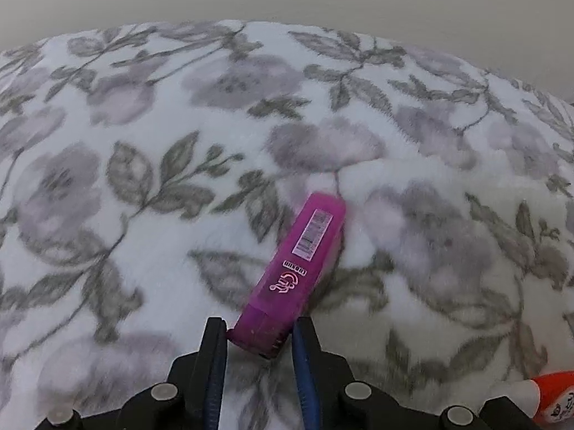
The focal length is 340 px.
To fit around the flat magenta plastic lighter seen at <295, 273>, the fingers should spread 2.1 centimetres.
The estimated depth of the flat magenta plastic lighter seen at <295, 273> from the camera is 13.3 centimetres.
